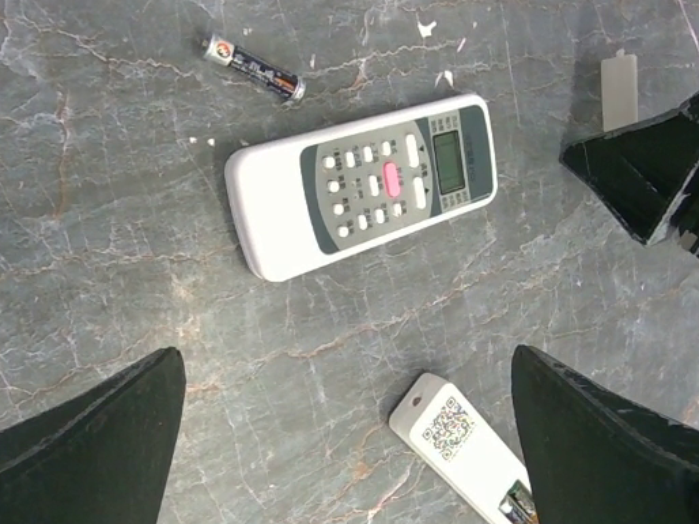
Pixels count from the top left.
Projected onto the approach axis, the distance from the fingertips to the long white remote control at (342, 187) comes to 106 mm.
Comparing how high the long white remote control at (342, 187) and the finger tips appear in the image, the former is higher.
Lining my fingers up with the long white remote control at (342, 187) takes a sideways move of 2 mm left.
